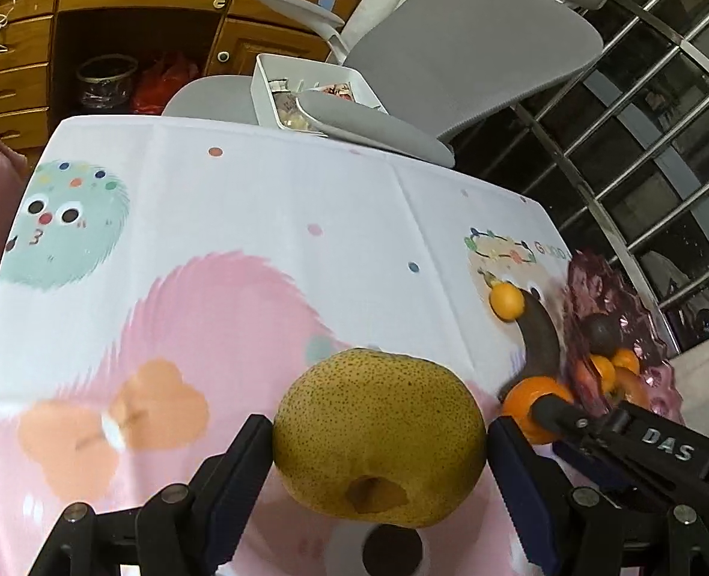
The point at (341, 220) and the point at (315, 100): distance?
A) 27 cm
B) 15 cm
B
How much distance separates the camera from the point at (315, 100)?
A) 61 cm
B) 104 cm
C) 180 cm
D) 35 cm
D
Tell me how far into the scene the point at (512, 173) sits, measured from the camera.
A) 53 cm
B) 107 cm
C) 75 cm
C
